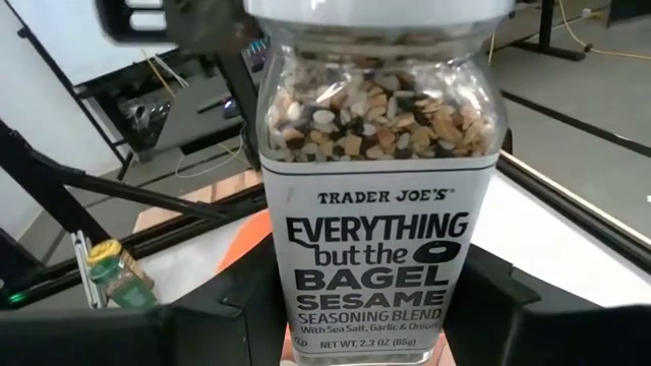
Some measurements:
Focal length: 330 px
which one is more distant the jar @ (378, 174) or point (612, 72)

Point (612, 72) lies farther out.

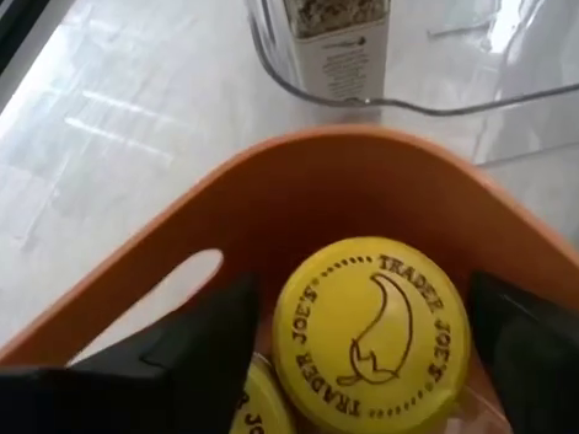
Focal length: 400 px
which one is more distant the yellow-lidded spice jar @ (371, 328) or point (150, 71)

Point (150, 71) lies farther out.

